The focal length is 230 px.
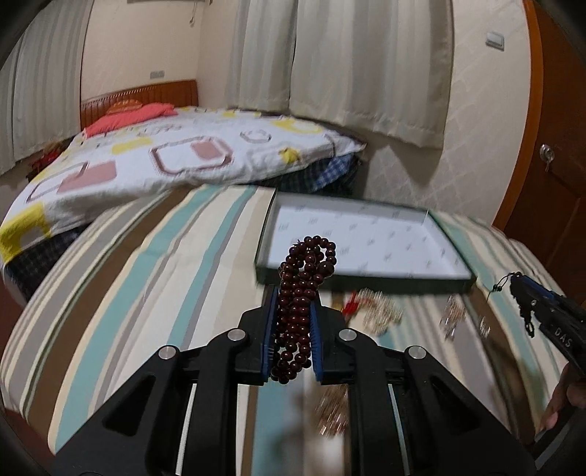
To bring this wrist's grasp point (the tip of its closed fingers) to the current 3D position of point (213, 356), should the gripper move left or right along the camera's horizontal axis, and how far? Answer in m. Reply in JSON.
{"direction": "left", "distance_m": 0.025}

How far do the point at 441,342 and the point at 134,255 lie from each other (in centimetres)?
44.4

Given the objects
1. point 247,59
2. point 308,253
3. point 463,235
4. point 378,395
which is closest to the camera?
point 378,395

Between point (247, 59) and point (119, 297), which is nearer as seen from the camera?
point (119, 297)

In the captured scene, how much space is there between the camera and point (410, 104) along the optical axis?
27.45 inches

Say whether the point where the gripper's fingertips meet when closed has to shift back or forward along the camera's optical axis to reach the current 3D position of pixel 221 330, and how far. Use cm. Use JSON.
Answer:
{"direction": "forward", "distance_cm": 8.3}

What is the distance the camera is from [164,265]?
27.8 cm

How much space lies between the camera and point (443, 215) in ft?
1.786

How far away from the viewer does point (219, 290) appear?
258 millimetres

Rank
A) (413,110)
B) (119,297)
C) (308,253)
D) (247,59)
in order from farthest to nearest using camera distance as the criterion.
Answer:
(247,59)
(413,110)
(119,297)
(308,253)

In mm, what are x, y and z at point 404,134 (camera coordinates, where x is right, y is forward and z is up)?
(462, 788, 420)

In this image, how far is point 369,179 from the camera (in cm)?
108.6

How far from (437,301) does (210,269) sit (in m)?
0.320

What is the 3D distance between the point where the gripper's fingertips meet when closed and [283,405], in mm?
115

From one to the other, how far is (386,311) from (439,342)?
8.5 cm

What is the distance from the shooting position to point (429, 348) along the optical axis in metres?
0.204

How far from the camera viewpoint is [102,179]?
1.371 feet

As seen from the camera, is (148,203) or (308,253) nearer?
(308,253)

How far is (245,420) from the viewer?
5.50 inches

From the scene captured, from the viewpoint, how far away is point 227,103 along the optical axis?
1.519 metres

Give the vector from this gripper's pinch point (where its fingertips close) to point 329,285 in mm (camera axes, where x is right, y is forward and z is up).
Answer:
(44, 135, -24)

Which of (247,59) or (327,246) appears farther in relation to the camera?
(247,59)

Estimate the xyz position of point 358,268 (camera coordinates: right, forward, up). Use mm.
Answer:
(94, 312, -46)

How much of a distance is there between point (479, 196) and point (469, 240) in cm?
51.4

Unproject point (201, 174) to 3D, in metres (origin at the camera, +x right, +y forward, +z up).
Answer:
(-0.251, 0.572, 0.169)

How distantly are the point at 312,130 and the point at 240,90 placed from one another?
80.1 cm

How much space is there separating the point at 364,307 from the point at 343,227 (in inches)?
6.96
